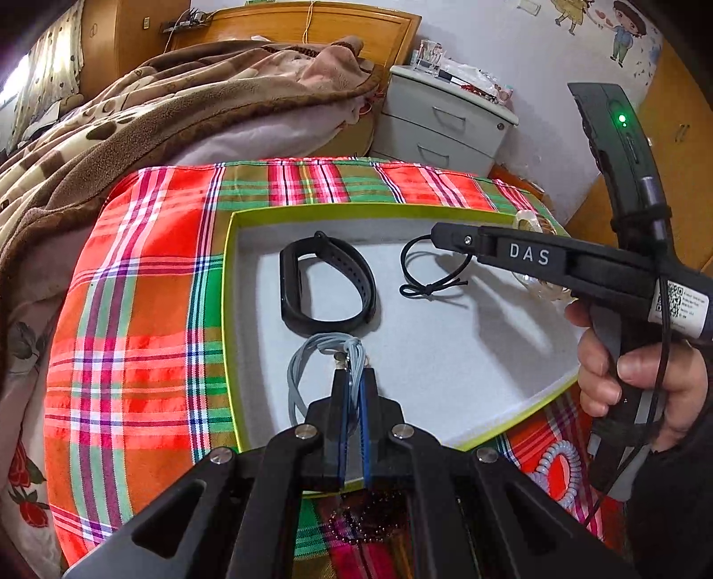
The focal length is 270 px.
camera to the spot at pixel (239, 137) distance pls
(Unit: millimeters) Approximately 331 mm
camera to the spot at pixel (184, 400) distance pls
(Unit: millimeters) Approximately 110 mm
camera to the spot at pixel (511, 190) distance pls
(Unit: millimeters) Approximately 326 mm
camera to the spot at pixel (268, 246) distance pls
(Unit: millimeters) Approximately 167 mm
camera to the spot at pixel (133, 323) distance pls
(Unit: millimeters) Approximately 122 mm
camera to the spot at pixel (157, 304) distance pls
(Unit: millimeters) Approximately 132 mm
